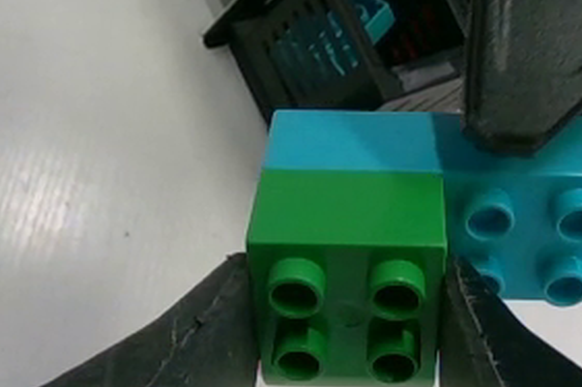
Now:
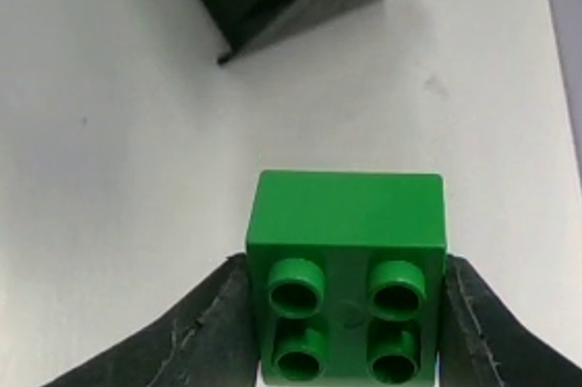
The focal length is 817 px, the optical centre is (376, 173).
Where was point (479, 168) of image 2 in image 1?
hidden
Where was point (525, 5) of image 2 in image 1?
out of view
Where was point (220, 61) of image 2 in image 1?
hidden
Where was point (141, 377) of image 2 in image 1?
on the gripper
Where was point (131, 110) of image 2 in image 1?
[176, 223]
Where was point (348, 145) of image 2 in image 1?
hidden
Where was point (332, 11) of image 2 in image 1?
hidden
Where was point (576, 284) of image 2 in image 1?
out of view
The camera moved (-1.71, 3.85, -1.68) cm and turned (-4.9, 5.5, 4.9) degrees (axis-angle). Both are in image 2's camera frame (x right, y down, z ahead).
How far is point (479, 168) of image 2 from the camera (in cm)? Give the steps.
Match in image 1: hidden, so can't triangulate
Estimated depth: about 67.0 cm
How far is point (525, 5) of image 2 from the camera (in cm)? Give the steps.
Match in image 1: out of view, so can't triangulate
Estimated depth: about 80.1 cm
